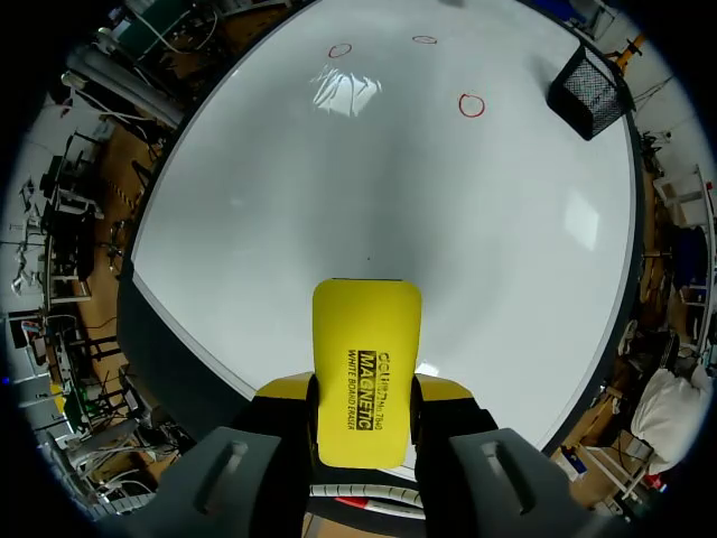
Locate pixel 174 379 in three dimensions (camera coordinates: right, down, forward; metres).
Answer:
(-0.243, 0.134, 0.206)

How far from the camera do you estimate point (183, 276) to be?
0.202m

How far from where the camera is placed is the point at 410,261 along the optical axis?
0.580ft

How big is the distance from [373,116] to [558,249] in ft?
0.684

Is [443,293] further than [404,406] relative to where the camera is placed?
Yes

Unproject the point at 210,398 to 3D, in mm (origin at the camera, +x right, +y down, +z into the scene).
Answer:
(-175, 141, 199)

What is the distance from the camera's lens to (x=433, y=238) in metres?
0.175

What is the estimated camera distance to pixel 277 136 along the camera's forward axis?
0.190 m

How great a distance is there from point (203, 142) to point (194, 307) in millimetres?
194

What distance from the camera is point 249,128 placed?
0.638 ft

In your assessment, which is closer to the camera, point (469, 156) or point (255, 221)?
point (469, 156)

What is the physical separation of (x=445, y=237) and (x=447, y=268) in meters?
0.024

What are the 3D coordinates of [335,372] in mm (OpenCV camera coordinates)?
(-12, 41, 93)

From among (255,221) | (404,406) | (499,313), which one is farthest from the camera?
(255,221)

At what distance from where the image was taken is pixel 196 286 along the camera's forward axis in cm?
20.0

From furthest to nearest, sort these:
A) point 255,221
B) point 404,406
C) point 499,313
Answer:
point 255,221, point 499,313, point 404,406

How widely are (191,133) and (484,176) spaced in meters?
0.348

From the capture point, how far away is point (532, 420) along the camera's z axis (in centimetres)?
16.2

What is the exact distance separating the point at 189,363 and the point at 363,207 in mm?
252

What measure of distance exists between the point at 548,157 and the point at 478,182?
0.097 metres

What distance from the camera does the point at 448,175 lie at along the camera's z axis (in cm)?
17.3

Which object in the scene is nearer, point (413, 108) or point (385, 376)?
point (385, 376)

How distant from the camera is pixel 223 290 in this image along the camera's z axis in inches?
7.69
